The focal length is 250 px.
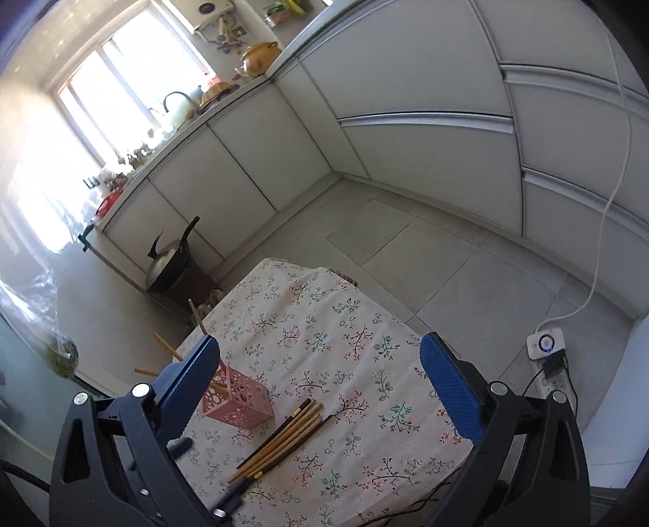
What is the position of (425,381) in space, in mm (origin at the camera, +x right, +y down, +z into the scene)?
(137, 148, 283)

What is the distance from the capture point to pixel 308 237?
1199mm

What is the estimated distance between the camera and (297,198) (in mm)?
1379

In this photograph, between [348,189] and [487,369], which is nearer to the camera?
[487,369]

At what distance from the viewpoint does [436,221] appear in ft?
2.685

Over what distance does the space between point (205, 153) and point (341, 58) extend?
809mm

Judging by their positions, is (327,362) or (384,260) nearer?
(327,362)

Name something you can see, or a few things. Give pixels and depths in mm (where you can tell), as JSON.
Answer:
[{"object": "dark bin", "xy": [170, 268], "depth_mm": 945}, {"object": "loose chopsticks", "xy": [280, 438], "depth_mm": 322}, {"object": "white cable", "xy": [586, 302]}, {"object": "holder", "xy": [239, 405], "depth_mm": 321}]

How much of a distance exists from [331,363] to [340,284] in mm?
168

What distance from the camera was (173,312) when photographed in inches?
39.65

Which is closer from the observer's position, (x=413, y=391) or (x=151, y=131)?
(x=413, y=391)

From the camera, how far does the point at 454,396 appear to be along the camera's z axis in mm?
74

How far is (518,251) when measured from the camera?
0.558 m

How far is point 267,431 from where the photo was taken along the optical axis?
0.348m

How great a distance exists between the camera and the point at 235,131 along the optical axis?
3.474 ft

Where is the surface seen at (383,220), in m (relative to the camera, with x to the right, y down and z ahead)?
(0.254, -0.195, 0.979)

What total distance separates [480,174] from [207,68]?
1.803m

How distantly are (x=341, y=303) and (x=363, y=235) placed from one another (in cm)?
58.4
